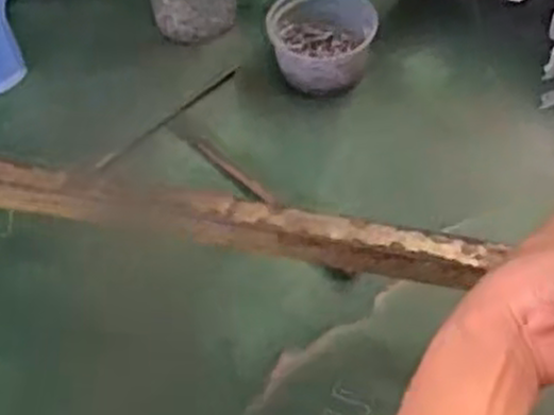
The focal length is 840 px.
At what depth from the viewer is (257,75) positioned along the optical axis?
970 millimetres

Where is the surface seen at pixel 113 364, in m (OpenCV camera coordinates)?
(-0.146, 0.140, 0.760)

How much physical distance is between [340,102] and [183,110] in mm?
182

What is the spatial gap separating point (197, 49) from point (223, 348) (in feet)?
1.281

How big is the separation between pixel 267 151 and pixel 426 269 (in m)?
0.345

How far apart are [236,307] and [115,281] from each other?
0.118 meters

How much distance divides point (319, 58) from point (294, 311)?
0.974 ft

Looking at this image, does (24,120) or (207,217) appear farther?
(24,120)

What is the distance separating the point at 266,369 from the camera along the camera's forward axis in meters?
0.742

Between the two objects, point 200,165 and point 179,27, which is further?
point 179,27

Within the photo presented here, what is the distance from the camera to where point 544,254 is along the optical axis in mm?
395

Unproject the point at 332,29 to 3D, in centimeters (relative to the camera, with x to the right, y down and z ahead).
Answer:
(6.1, -19.7, 92.7)

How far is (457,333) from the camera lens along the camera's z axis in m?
0.383

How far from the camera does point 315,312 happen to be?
761 mm

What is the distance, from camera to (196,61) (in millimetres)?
975

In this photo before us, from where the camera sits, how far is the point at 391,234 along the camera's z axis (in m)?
0.625

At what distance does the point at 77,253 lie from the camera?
0.816 m

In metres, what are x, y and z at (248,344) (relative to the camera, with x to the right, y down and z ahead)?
(-0.025, 0.121, 0.753)

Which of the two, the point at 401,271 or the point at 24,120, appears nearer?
the point at 401,271

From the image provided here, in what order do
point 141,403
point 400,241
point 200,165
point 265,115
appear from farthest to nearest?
1. point 265,115
2. point 200,165
3. point 141,403
4. point 400,241

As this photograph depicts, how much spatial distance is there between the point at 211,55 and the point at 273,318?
359 millimetres

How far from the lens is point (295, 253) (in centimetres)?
63.6

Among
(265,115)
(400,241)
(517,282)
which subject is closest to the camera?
(517,282)
